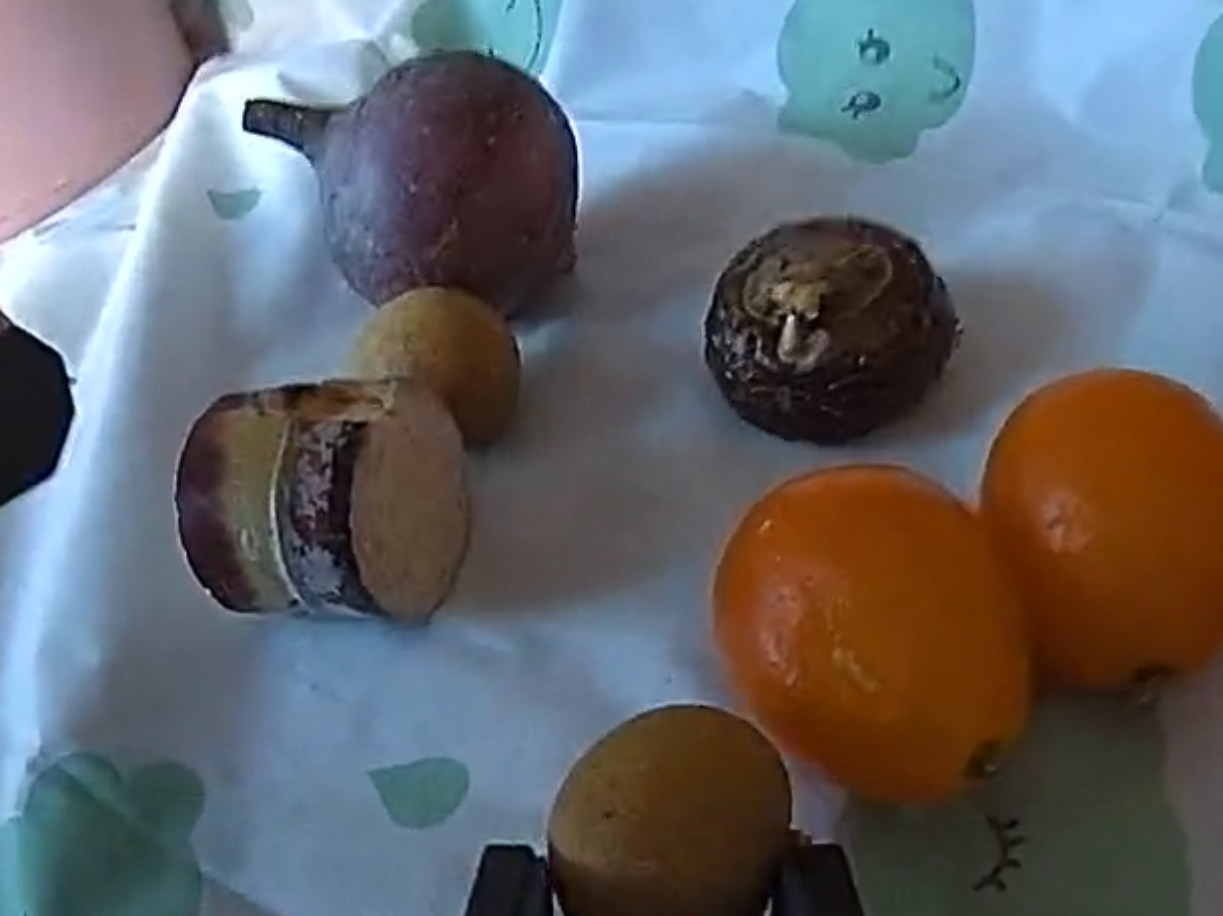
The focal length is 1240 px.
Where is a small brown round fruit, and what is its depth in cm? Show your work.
Pixel: (674, 810)
Endpoints: (560, 791), (774, 877)
Span in the image = √((774 - 560)² + (877 - 791)²) = 231 px
Physical span ≈ 2.2 cm
Depth = focal length × physical span / span in the image = 1240 × 2.2 / 231 = 11.8 cm
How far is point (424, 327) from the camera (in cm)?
18.6
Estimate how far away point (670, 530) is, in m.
0.178
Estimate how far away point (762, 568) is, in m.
0.136
